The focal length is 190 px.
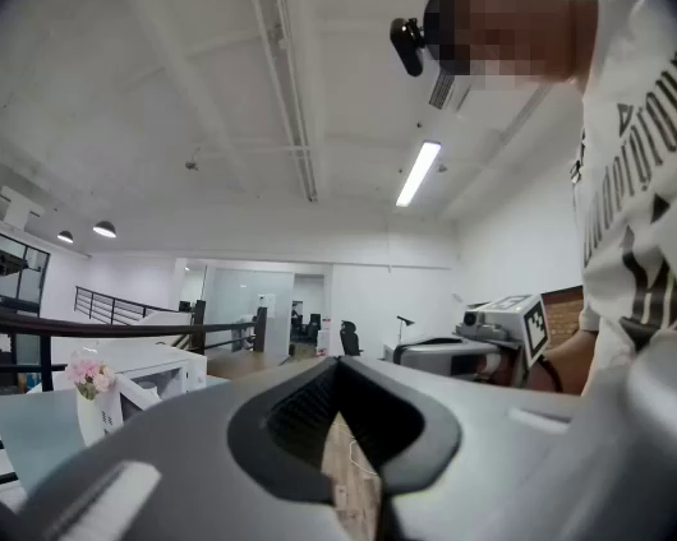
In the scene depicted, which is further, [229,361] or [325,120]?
[325,120]

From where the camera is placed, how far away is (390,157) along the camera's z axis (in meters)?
2.604

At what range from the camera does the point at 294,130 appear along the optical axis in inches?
84.89

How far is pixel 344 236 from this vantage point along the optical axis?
3630 millimetres

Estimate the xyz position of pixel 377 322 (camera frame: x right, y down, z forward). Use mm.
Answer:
(702, 932, 3379)

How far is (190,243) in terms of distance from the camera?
3511 mm

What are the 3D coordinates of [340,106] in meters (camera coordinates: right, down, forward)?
(0.040, -1.955, 1.865)

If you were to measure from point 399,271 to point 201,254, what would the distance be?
13.229ft

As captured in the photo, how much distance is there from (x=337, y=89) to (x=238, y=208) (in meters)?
3.027

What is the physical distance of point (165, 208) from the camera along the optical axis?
355.9 cm

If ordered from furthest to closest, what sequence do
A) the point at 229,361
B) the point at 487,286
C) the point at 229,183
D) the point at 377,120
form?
the point at 229,183 → the point at 487,286 → the point at 377,120 → the point at 229,361

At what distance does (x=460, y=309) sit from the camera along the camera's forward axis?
11.028 ft

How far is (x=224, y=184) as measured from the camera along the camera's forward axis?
337.5 centimetres

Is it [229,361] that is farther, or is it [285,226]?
[285,226]

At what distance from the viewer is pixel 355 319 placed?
3396mm

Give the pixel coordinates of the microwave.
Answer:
(156, 369)

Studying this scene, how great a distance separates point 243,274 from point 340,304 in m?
3.429

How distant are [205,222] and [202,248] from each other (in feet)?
1.907
